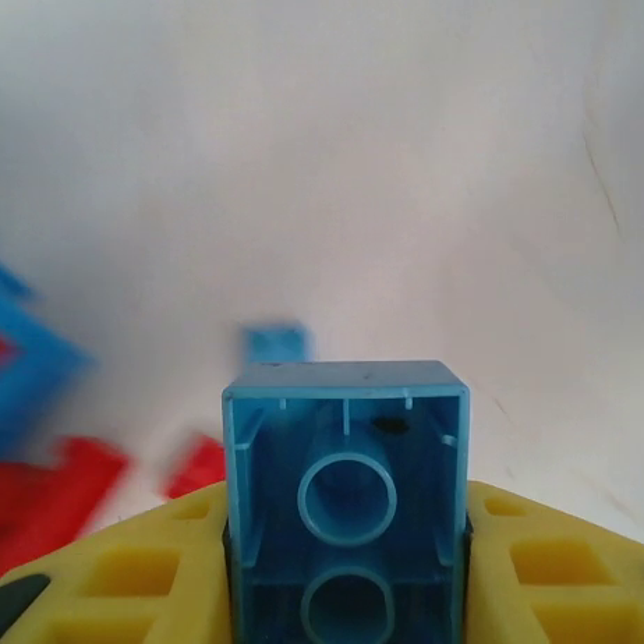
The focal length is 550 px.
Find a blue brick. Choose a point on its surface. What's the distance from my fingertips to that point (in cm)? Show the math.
Where the fingertips would meet: at (350, 512), depth ≈ 9.4 cm
Blue brick: at (347, 452), depth ≈ 7.4 cm
Forward = object depth − fingertip depth = 7.4 − 9.4 = -2.0 cm
Right of the fingertips ≈ -0.1 cm
Down from the fingertips ≈ -1.5 cm
Total distance = √(forward² + right² + down²) = √((-2.0)² + (-0.1)² + (-1.5)²) = 2.5 cm
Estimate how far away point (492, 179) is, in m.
0.318
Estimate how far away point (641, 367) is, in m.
0.289
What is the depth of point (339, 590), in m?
0.080
